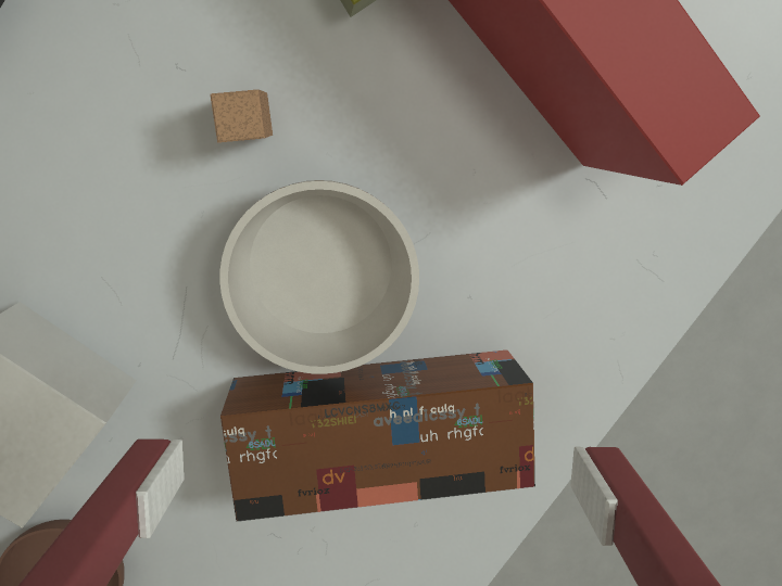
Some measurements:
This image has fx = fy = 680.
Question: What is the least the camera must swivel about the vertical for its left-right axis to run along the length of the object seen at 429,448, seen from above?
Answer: 4 deg.

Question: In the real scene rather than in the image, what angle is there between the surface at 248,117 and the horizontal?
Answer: 0 deg.

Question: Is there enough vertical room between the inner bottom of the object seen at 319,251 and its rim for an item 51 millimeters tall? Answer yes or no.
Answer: No.

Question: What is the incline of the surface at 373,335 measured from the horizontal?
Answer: 80 deg.

